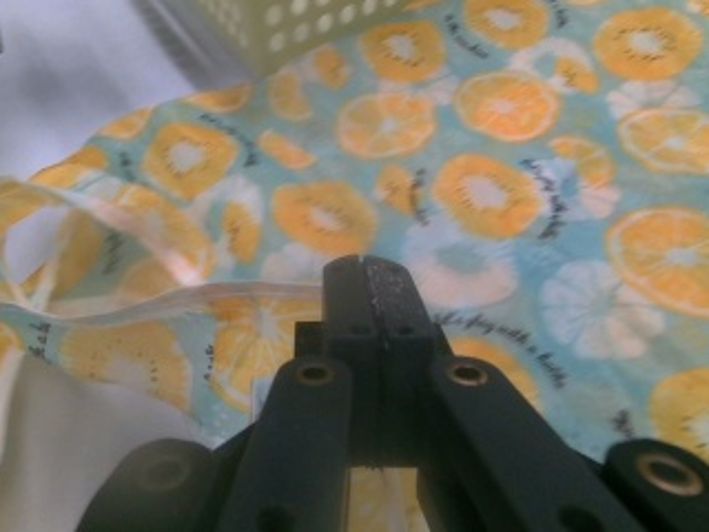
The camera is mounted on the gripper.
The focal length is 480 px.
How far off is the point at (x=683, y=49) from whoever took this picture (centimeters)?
25.7 centimeters.
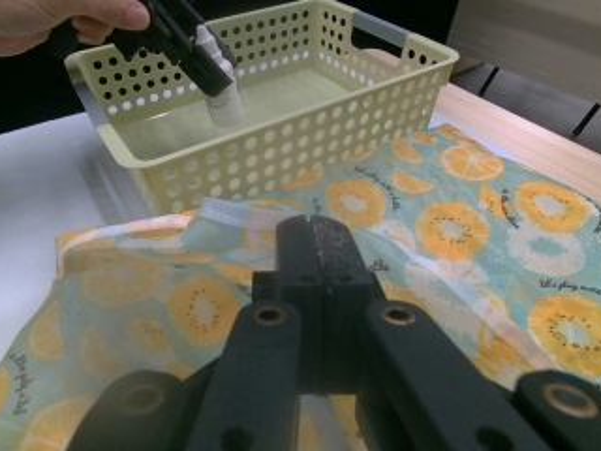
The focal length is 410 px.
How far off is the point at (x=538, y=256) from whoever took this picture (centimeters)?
28.0 centimeters.
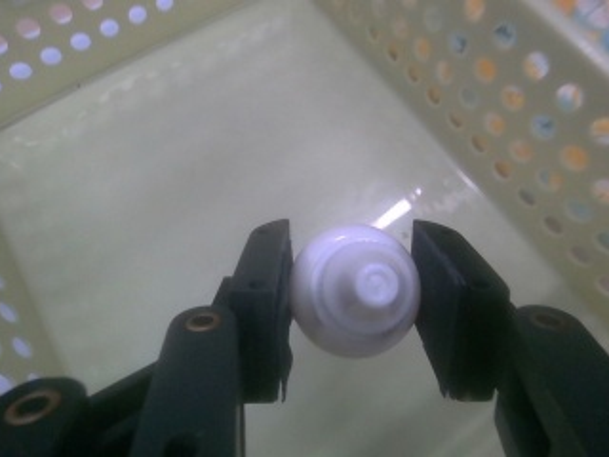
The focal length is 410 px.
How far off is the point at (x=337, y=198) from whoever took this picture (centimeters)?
19.1 centimeters.
